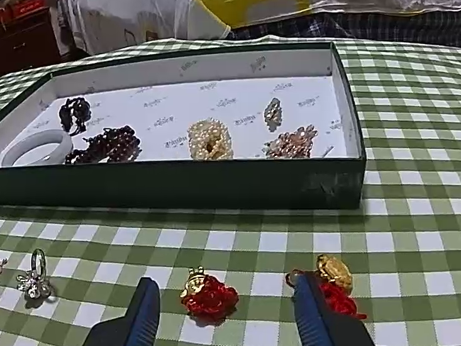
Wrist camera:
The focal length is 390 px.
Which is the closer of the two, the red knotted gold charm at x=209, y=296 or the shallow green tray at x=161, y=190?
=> the red knotted gold charm
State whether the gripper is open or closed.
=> Open
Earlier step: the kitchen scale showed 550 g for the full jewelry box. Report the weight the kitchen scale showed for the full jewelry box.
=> The kitchen scale showed 550 g for the full jewelry box.
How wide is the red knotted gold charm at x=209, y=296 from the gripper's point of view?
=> 2.5 centimeters
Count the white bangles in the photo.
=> One white bangle
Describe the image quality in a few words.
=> Slightly soft and grainy
